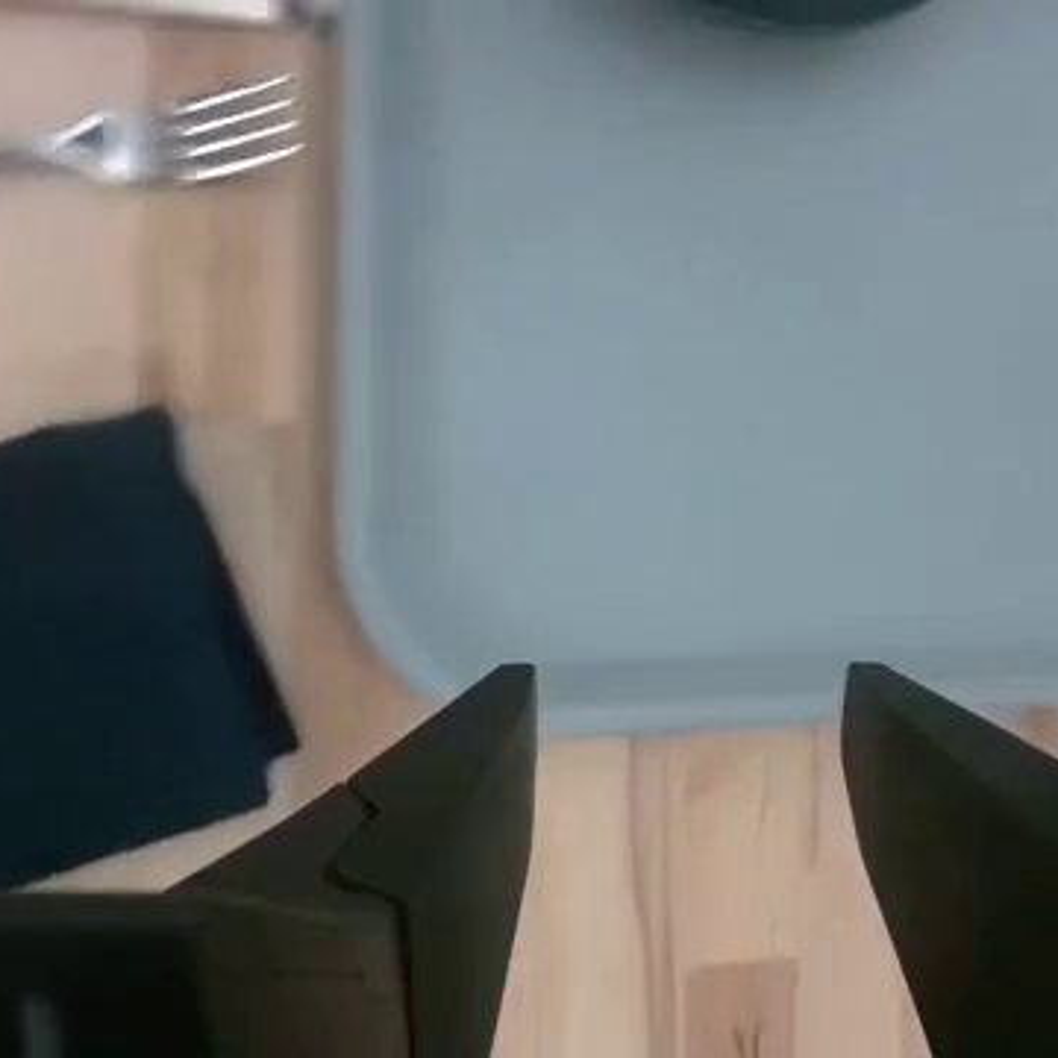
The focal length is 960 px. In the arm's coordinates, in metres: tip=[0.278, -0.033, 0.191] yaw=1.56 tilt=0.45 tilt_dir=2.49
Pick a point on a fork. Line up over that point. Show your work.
Fork: at (201, 142)
Where the gripper would land: (454, 585)
Error right in the picture: about -0.076 m
Error up in the picture: about 0.135 m
Picture right, in the arm's axes = (cos(yaw), sin(yaw)) = (cos(1.56), sin(1.56)) = (0.011, 1.000)
Picture up, in the arm's axes = (-sin(yaw), cos(yaw)) = (-1.000, 0.011)
Move = error right * picture right + error up * picture up = -0.076 * (0.011, 1.000) + 0.135 * (-1.000, 0.011) = (-0.136, -0.075) m
Target = tip + move = (0.278, -0.033) + (-0.136, -0.075) = (0.142, -0.108) m
Distance to move = sqrt((-0.136)^2 + (-0.075)^2) = 0.155 m
Lined up to begin with (within 0.02 m)? 0.155 >= 0.02, so no
